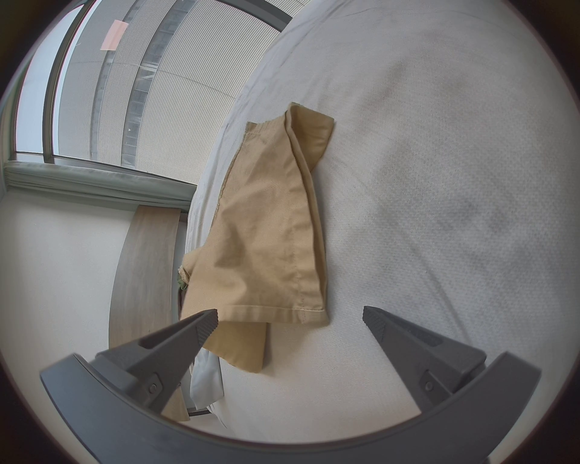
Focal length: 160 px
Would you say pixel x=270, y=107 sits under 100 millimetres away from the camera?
no

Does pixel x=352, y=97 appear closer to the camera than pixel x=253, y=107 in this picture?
yes

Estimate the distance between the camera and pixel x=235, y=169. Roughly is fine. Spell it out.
three hundred twenty millimetres

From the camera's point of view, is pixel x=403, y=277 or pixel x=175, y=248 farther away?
pixel x=175, y=248

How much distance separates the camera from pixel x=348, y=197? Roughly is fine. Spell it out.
one hundred nine millimetres

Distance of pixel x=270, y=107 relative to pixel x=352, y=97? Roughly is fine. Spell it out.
two hundred eight millimetres

